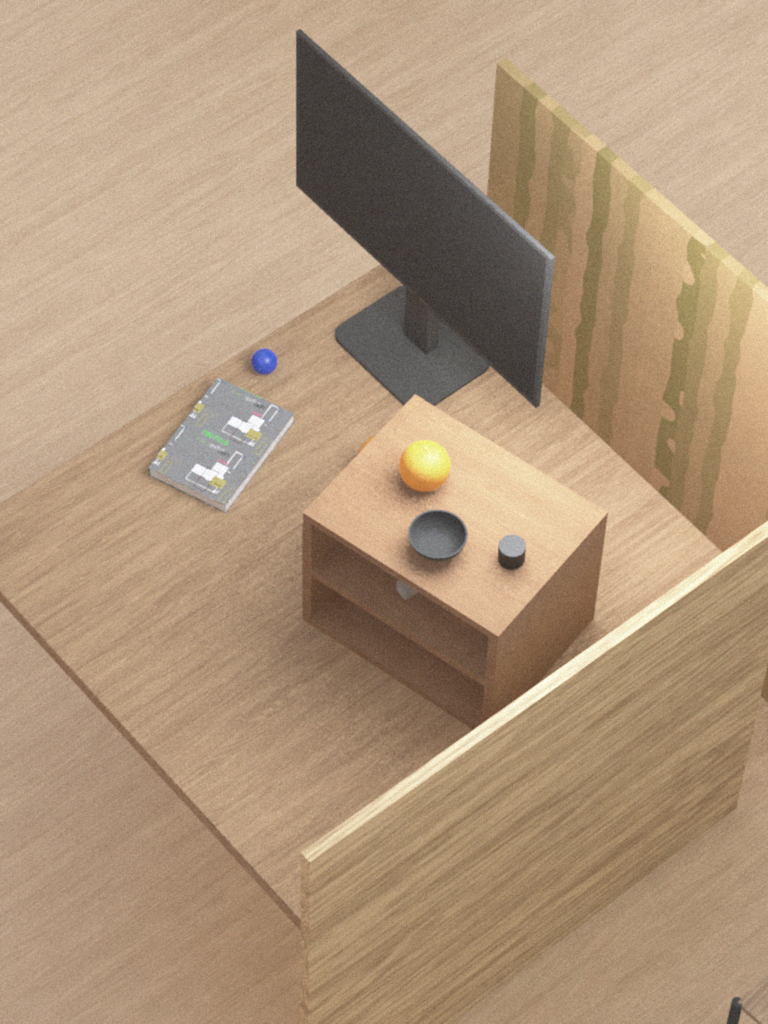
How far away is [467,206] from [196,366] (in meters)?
1.304

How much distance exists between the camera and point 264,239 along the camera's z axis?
6.325m

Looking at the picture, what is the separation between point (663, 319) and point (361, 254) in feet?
3.648

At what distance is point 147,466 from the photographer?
5.222 m

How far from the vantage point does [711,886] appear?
5538 mm

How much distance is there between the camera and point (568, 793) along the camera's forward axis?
504.7 cm

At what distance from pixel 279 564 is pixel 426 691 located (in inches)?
12.89

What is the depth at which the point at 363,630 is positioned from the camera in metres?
5.035

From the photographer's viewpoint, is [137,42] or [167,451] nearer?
[167,451]

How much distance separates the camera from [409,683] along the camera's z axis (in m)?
4.984

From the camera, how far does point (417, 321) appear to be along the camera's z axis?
17.419 feet

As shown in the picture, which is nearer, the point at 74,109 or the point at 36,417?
the point at 36,417

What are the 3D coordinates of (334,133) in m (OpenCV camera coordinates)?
(-0.077, -0.588, 5.161)

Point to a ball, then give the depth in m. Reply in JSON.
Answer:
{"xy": [264, 361], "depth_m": 5.299}

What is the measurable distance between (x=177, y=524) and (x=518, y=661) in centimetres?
63.0

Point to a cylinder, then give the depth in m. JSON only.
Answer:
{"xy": [511, 552], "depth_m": 4.759}

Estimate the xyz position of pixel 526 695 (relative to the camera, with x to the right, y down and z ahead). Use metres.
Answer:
(0.203, 0.261, 4.723)

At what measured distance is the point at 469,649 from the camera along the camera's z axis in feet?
15.947

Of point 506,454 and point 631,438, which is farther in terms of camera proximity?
point 631,438
